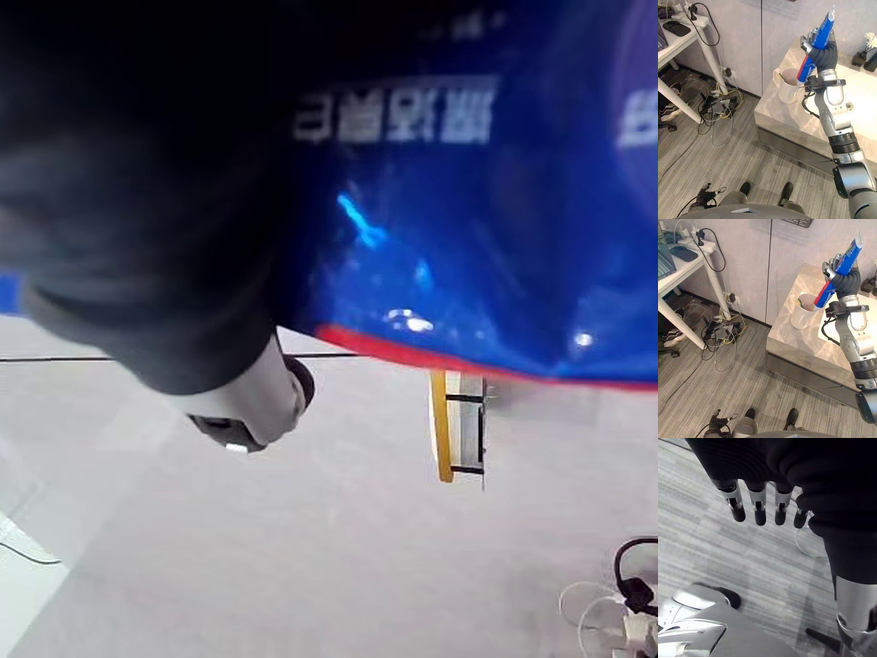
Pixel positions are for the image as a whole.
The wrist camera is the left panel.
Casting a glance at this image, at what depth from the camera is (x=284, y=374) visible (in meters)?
0.10

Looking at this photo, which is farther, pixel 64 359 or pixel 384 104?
pixel 64 359

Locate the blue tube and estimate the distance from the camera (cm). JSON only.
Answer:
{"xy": [520, 234], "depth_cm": 7.4}

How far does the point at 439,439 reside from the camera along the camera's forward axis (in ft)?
1.40

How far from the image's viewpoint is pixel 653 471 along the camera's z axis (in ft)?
1.72

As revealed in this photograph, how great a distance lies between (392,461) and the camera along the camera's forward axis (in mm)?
650

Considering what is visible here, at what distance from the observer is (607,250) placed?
72 mm

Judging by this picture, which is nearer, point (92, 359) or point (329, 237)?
point (329, 237)

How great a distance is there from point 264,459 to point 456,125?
715 mm

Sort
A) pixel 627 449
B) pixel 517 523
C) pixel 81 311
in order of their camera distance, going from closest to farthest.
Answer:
pixel 81 311 < pixel 627 449 < pixel 517 523

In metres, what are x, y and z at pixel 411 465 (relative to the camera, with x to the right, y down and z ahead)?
(0.128, 0.212, 0.645)

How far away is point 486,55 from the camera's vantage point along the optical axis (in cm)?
6.5

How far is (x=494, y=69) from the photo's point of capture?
6.6 cm

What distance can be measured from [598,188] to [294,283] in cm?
5.3

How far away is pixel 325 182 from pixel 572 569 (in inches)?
32.23

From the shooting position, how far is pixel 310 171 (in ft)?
0.24

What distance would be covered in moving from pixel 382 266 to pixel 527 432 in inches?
21.62

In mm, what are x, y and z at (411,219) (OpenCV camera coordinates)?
(15, -20, 76)
